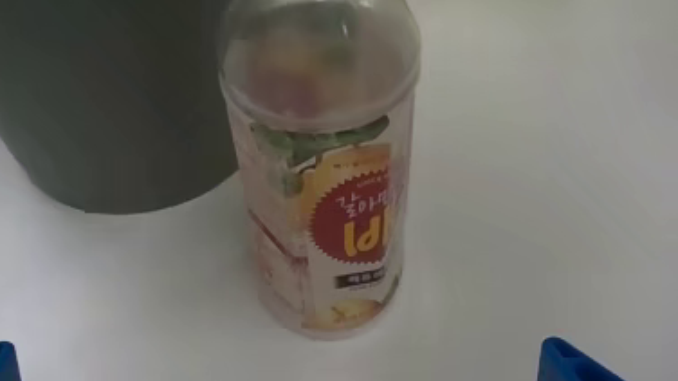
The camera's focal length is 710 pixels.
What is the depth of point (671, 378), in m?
0.296
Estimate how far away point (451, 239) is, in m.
0.353
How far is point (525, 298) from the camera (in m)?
0.328
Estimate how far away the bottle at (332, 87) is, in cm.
22.7
